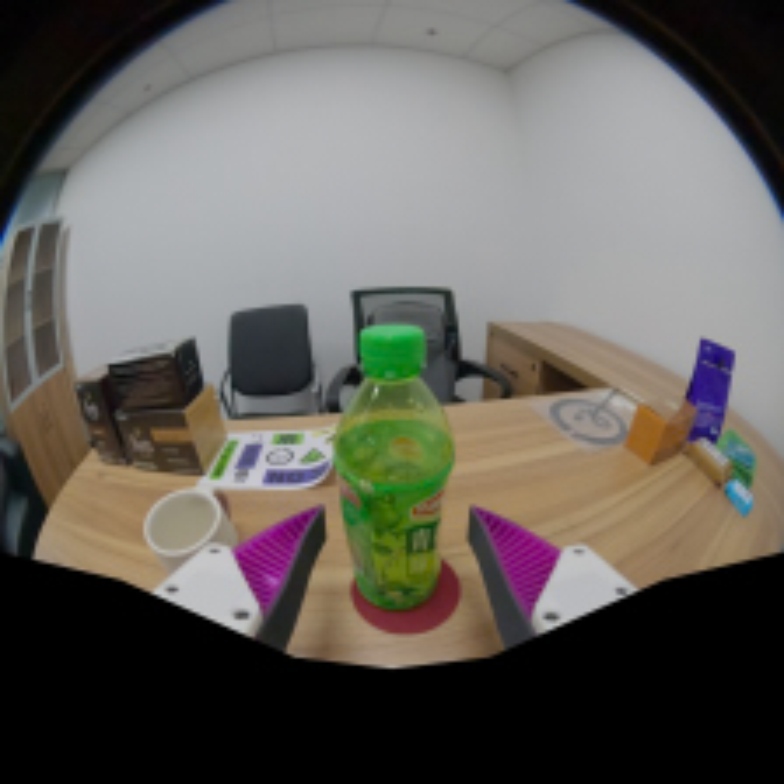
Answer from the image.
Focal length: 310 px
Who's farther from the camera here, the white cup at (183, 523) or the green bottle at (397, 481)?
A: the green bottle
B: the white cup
B
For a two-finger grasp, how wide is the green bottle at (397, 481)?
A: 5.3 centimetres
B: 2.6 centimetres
A
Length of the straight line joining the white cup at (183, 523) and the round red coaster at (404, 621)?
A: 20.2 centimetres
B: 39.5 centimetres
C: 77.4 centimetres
A
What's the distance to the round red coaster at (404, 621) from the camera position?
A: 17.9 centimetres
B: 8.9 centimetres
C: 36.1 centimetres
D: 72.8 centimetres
A
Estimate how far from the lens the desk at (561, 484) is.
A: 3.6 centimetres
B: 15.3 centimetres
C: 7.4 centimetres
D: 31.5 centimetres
D
